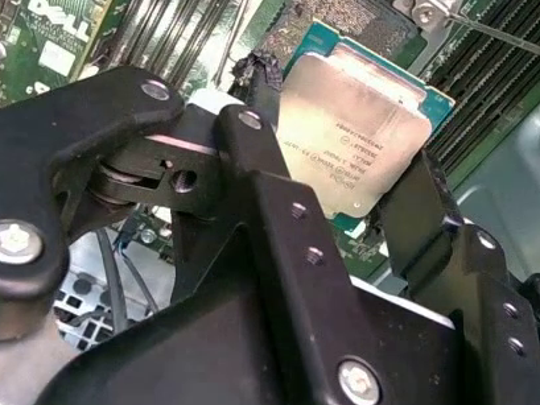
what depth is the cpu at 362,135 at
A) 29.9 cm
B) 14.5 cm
B) 14.5 cm
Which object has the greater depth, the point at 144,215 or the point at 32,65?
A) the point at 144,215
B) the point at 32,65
A) the point at 144,215
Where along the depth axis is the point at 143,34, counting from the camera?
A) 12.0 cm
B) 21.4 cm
B) 21.4 cm
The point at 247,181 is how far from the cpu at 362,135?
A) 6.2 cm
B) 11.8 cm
A) 6.2 cm
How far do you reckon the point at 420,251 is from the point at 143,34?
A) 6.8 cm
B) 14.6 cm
B) 14.6 cm
